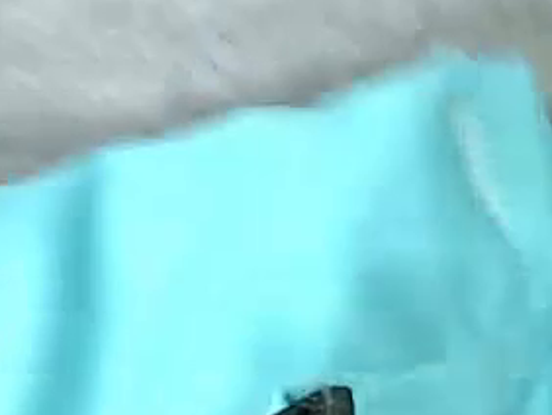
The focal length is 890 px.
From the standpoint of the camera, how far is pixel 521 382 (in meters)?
0.187

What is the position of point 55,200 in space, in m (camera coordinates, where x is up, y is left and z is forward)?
(0.001, 0.045, 0.194)

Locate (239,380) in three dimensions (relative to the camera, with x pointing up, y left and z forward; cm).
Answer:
(-3.6, 0.8, 18.7)

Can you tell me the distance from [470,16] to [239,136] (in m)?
0.058

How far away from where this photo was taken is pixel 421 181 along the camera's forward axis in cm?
18.3

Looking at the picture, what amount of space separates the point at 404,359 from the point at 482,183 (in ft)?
0.135

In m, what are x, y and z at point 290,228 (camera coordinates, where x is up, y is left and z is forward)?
(-0.004, -0.003, 0.187)

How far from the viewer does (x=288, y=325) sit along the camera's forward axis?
0.609ft

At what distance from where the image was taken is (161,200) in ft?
0.631

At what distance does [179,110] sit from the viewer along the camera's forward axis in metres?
0.203

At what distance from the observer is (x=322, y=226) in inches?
7.28

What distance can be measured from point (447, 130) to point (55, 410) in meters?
0.101

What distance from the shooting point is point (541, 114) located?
7.40 inches

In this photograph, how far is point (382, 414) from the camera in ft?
0.600

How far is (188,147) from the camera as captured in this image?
0.191 metres

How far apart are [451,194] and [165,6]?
0.244ft

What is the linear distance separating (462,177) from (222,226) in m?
0.052

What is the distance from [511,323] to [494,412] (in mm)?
19
